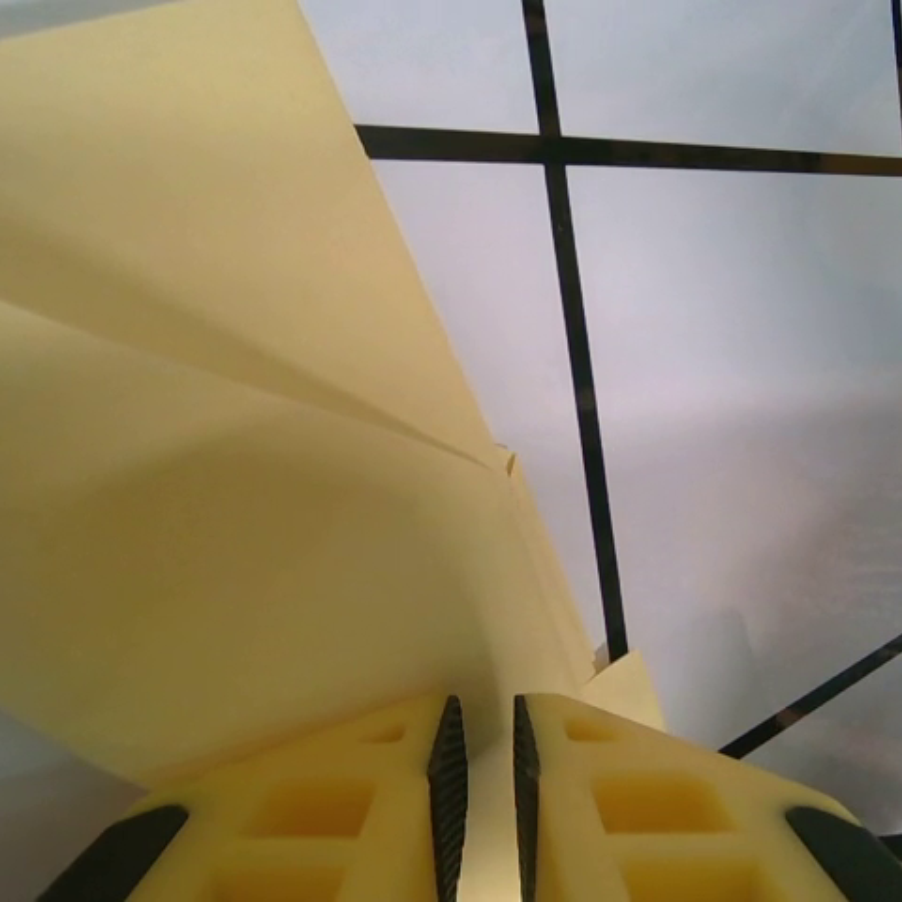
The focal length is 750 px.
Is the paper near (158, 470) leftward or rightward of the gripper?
left
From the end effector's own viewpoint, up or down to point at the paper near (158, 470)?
up
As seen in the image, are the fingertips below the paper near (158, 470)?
yes
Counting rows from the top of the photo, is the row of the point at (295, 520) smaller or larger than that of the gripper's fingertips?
smaller
